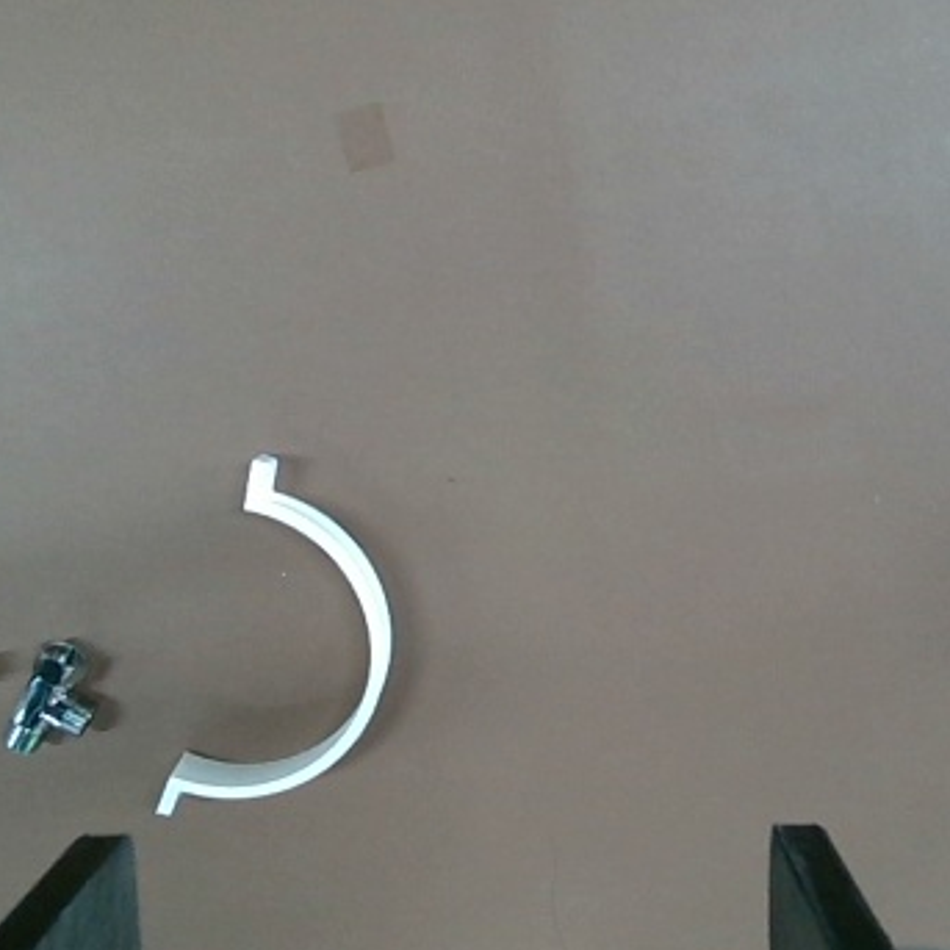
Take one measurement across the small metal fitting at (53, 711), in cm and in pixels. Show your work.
Physical span: about 5.4 cm
Edges: (38, 747), (79, 653)
Span in pixels = sqrt((79 - 38)^2 + (747 - 653)^2) = 103 px
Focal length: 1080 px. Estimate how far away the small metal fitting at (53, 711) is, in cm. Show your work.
Distance from the camera = focal length * physical span / span in pixels = 1080 * 5.4 / 103 = 56.6 cm
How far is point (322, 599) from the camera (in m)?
0.554
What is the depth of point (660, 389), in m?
0.539
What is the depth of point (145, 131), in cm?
52.3
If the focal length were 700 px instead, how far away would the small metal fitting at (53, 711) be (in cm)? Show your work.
Distance from the camera = focal length * physical span / span in pixels = 700 * 5.4 / 103 = 36.7 cm
